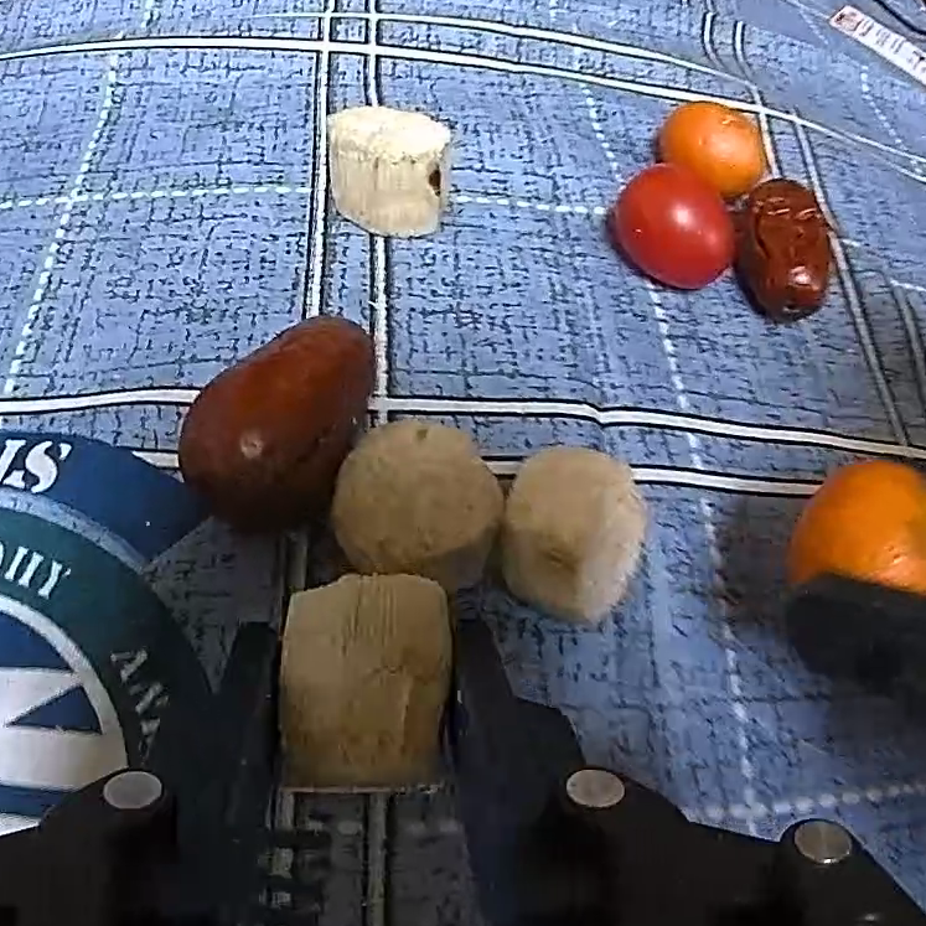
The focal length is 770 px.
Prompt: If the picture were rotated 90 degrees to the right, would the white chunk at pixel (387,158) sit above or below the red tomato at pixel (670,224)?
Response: Above

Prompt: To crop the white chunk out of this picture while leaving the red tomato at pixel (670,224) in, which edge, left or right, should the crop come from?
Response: Left

